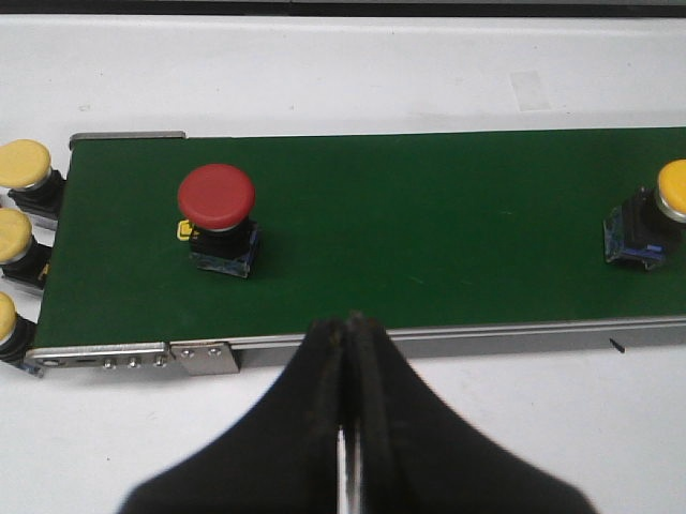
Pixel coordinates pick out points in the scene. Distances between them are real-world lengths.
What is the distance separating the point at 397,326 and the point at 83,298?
187 millimetres

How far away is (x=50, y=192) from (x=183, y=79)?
0.566ft

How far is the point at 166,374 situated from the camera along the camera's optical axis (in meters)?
0.368

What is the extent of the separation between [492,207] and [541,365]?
12.4 cm

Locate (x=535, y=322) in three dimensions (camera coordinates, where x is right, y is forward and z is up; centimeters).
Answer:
(11.7, 32.5, -5.4)

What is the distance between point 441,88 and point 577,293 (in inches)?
9.82

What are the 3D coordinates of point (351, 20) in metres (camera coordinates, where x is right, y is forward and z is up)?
(0.007, 0.537, 0.217)

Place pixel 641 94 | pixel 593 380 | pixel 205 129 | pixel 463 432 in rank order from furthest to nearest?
pixel 641 94, pixel 205 129, pixel 593 380, pixel 463 432

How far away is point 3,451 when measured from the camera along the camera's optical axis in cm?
33.9

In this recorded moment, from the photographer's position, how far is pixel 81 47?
1.626ft

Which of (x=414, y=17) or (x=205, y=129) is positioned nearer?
(x=205, y=129)

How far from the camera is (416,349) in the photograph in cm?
38.7

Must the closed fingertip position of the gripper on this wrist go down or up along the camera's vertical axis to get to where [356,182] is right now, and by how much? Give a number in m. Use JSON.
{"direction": "up", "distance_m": 0.070}

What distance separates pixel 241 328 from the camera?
1.026 feet

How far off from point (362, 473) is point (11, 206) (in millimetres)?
429

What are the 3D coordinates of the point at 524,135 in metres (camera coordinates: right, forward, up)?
(0.133, 0.391, 0.074)

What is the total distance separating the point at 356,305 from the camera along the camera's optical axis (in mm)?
323

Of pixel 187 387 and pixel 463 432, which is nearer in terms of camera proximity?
pixel 463 432

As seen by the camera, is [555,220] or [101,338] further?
[555,220]

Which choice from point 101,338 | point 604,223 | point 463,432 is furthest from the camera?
point 604,223

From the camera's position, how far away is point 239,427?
0.069 m

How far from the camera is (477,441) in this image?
66 millimetres

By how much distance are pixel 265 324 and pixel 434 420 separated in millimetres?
251

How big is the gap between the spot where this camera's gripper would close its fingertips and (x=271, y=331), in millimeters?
202

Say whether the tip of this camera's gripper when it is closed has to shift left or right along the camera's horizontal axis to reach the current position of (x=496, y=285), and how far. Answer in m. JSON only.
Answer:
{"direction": "right", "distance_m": 0.097}

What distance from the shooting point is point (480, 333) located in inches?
12.87

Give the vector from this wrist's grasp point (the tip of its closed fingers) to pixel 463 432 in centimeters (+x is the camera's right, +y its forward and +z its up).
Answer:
(1.6, -4.7, 0.8)
